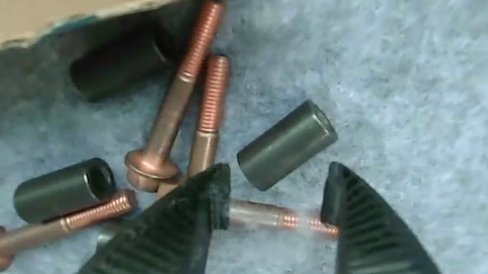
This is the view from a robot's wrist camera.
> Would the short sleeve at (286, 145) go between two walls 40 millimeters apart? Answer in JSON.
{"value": true}
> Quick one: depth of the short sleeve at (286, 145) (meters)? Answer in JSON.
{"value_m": 0.145}
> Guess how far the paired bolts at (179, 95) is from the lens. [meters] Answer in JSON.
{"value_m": 0.150}
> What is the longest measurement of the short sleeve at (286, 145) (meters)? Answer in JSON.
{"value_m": 0.037}
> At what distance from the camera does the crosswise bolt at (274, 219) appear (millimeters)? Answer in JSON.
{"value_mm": 162}
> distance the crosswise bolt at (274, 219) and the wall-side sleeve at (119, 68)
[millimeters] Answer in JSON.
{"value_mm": 83}
